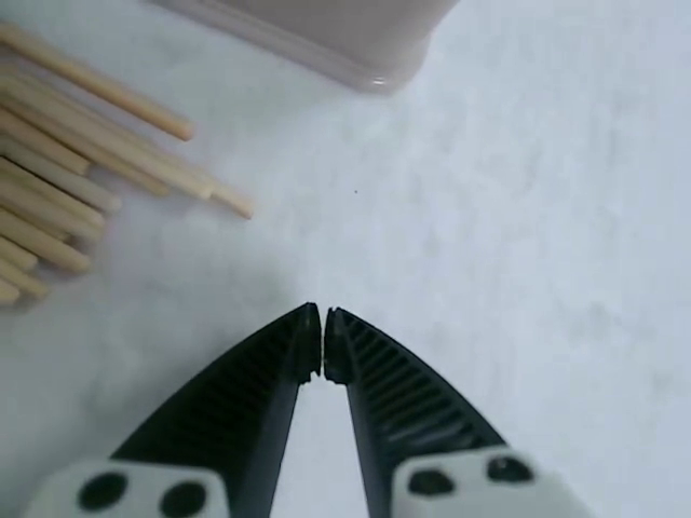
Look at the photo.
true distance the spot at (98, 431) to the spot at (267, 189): 9.4 centimetres
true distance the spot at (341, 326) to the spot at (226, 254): 6.0 centimetres
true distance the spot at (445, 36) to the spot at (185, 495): 18.7 centimetres
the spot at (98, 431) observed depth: 15.0 centimetres
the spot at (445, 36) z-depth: 19.7 centimetres
